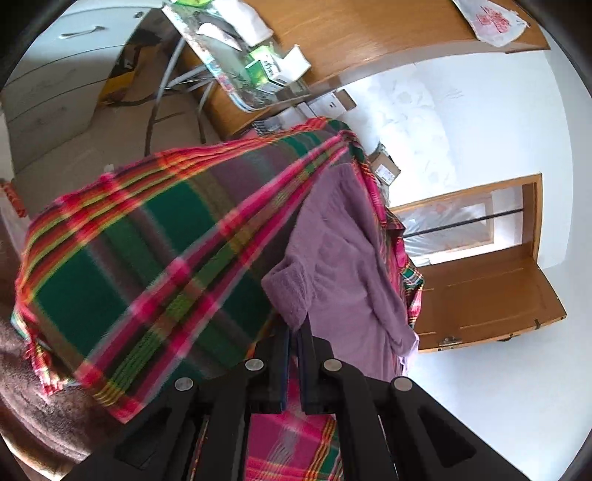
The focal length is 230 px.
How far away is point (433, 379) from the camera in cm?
129.4

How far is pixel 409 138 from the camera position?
3.953ft

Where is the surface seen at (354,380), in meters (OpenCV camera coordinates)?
(0.022, 0.043, 0.071)

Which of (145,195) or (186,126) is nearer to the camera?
(145,195)

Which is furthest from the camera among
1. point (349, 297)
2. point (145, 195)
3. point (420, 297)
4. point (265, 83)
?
point (420, 297)

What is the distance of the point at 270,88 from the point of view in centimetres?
45.2

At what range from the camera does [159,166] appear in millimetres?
120

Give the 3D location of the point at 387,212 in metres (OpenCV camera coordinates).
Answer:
(0.288, -0.146, 0.644)

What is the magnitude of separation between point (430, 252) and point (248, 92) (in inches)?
85.00

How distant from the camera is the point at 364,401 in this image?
0.060 m

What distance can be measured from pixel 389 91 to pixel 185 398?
1.625 m

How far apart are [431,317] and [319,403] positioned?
180.8cm

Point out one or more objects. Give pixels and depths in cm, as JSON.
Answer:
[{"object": "plaid cloth", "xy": [130, 266], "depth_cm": 8.9}]

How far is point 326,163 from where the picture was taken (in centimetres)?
33.4

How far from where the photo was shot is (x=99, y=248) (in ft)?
0.252

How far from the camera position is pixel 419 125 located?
1120mm

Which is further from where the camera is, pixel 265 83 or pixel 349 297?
pixel 265 83

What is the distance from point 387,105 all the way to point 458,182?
72.8cm
